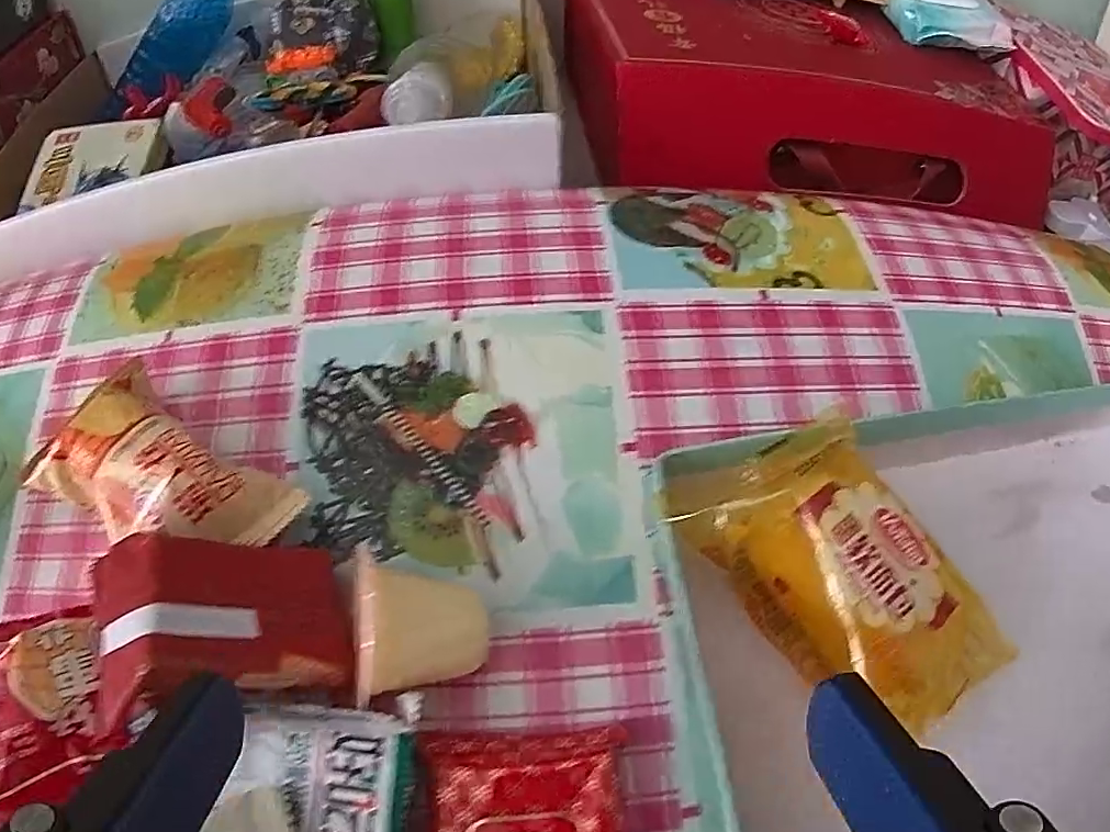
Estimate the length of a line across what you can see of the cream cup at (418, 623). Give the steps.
Real span ≈ 3.8 cm
Edges: (353, 626), (487, 620)
Apparent span = sqrt((487 - 353)^2 + (626 - 620)^2) = 134 px
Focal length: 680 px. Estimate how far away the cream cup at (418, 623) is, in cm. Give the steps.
Depth = focal length * real span / apparent span = 680 * 3.8 / 134 = 19.3 cm
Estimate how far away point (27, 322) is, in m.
0.266
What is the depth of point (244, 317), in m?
0.261
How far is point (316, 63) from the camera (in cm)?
41.6
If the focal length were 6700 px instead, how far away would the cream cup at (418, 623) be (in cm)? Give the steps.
Depth = focal length * real span / apparent span = 6700 * 3.8 / 134 = 190.0 cm
